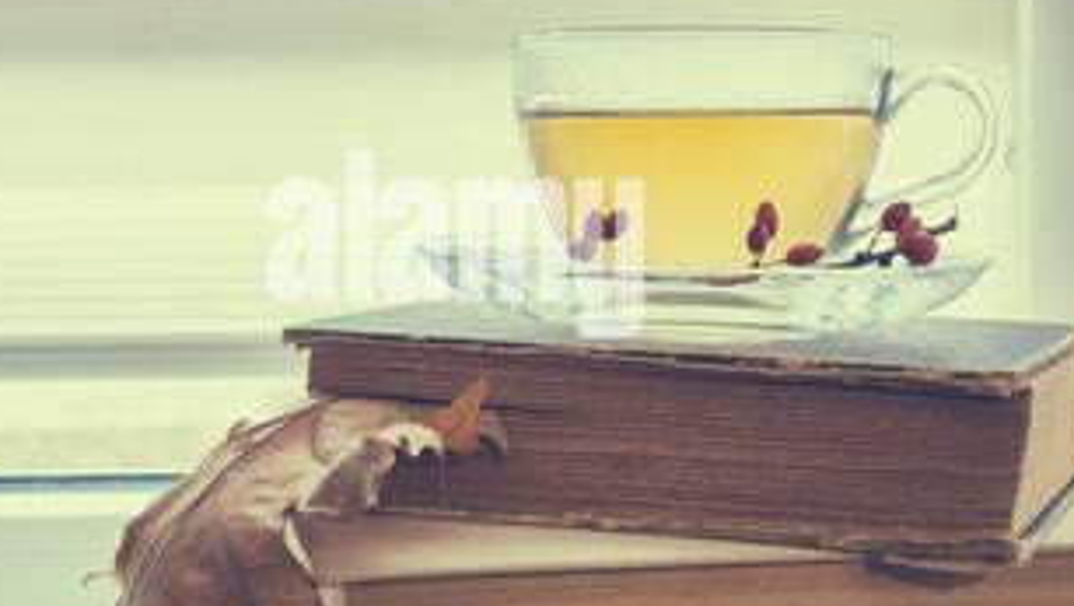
distance camera the glass saucer
Answer in a sentence.
The glass saucer sits 32.6 inches from the camera.
Find the depth of the cup handle. Answer in a sentence.
The camera sees the cup handle at a depth of 35.0 inches.
Judging by depth only, is pixel (533, 467) nearer to the viewer than pixel (243, 152)? Return a boolean.
True
